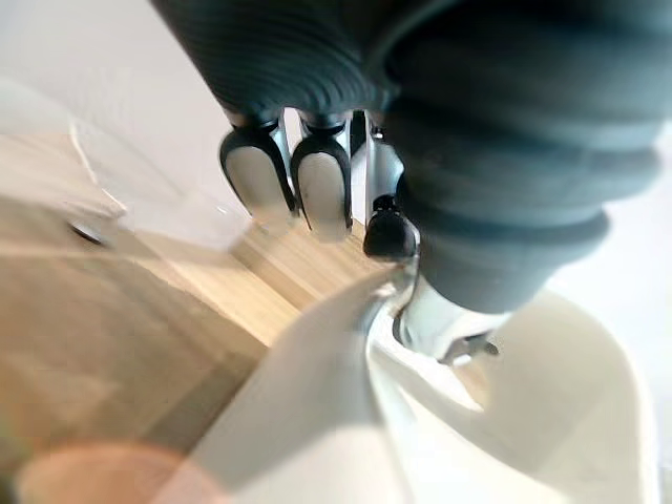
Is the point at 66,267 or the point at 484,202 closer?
the point at 484,202

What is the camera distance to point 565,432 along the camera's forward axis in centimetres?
13.3

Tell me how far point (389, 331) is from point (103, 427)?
8.7cm

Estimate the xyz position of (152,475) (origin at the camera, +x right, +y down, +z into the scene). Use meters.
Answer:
(-0.051, 0.056, 0.083)

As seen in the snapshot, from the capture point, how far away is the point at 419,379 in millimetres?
115

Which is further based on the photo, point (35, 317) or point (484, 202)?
point (35, 317)

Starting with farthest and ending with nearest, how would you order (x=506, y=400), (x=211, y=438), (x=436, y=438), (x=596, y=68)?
(x=506, y=400) → (x=436, y=438) → (x=211, y=438) → (x=596, y=68)

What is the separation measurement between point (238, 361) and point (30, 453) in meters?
0.068

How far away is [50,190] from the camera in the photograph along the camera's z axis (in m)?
0.137

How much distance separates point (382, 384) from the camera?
0.111 metres

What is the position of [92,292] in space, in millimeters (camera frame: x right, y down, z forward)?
(-98, 12, 123)

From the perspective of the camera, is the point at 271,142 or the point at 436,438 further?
the point at 436,438

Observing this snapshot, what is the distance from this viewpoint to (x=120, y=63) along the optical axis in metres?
0.166

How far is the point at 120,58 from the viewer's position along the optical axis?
165 millimetres

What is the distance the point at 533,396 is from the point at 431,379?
0.071 meters

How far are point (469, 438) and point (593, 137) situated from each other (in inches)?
3.60

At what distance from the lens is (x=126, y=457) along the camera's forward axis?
8.6 cm

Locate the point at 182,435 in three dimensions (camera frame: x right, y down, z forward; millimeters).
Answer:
(-48, 52, 94)

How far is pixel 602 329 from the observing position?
6.79 inches

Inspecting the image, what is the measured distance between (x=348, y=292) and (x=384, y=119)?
3.30 inches

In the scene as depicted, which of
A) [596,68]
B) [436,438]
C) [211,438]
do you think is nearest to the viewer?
[596,68]

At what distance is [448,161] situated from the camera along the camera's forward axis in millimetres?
61

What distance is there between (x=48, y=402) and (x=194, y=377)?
0.132 feet
